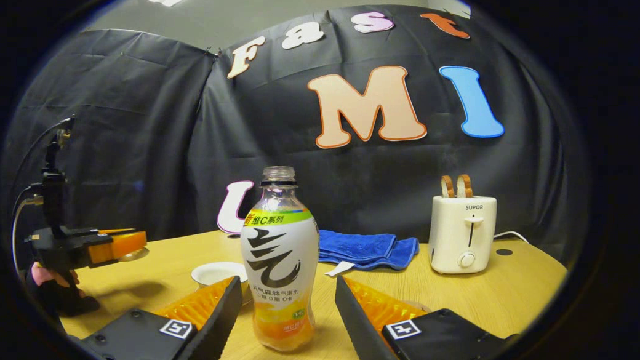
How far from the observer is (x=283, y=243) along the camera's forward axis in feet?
0.482

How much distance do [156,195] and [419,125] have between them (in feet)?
4.007

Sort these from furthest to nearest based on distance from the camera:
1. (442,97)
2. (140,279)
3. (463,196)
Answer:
(442,97) → (463,196) → (140,279)

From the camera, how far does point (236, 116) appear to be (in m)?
0.894

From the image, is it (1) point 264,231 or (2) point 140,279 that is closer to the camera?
(1) point 264,231

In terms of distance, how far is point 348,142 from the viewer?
0.689 metres

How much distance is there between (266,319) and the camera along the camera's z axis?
0.148 m

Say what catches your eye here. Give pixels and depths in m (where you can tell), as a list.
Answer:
- wooden table [520,294]
- white toaster [462,234]
- folded blue towel [367,248]: 0.547 m

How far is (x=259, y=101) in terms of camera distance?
84.4 centimetres

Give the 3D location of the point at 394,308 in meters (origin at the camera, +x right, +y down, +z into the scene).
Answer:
(0.049, 0.085, 0.090)

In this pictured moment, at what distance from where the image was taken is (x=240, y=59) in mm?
925

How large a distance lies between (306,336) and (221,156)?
945mm

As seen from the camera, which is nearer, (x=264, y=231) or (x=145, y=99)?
(x=264, y=231)

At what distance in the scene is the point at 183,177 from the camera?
2.893ft

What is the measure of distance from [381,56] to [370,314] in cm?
88.6

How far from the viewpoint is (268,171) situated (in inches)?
7.11

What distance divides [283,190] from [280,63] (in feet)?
3.077

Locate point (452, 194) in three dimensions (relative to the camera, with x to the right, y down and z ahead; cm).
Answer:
(32.5, 3.2, 40.3)
